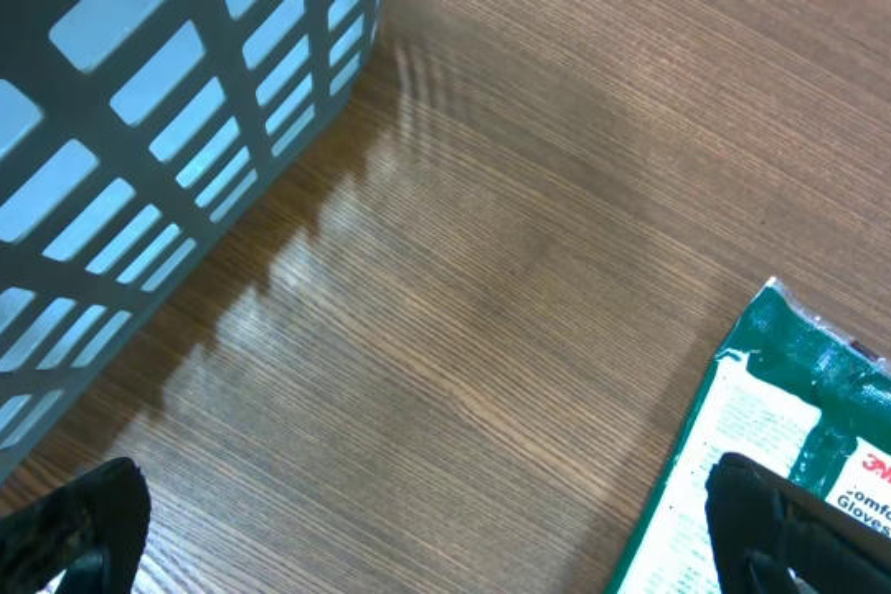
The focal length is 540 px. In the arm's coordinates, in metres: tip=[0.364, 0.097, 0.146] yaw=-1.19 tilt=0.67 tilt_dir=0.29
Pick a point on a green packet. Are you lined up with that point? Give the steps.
Green packet: at (807, 405)
Where the gripper would land if lowered vertically: (402, 441)
Gap right in the picture ≈ 0.196 m
Gap up in the picture ≈ 0.018 m
Picture right, in the arm's axes = (cos(yaw), sin(yaw)) = (cos(-1.19), sin(-1.19)) = (0.372, -0.928)
Picture up, in the arm's axes = (-sin(yaw), cos(yaw)) = (0.928, 0.372)
Move = gap right × picture right + gap up × picture up = 0.196 × (0.372, -0.928) + 0.018 × (0.928, 0.372) = (0.090, -0.175) m
New position = tip + move = (0.364, 0.097) + (0.090, -0.175) = (0.454, -0.078) m
Length of the move = √(0.090² + (-0.175)²) = 0.197 m
Lined up (within 0.02 m)? 0.197 ≥ 0.02, so no
